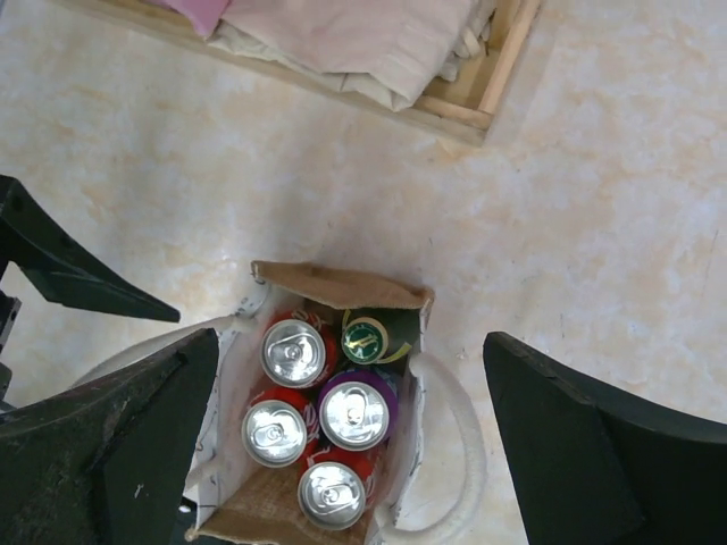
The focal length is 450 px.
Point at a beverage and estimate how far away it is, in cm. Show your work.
Pixel: (281, 426)
Edges: (244, 444), (315, 409)
Size in pixels = sqrt((315 - 244)^2 + (444 - 409)^2) = 79 px
Actual size: about 6.3 cm
Distance from the camera = focal length * actual size / size in pixels = 450 * 6.3 / 79 = 35.9 cm
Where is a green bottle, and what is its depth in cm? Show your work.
Pixel: (379, 335)
Edges: (342, 336), (418, 336)
Size in pixels = 418 - 342 = 76 px
Actual size: about 5.8 cm
Distance from the camera = focal length * actual size / size in pixels = 450 * 5.8 / 76 = 34.3 cm
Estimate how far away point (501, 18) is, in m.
0.40
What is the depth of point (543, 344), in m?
0.43
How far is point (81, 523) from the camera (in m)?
0.08
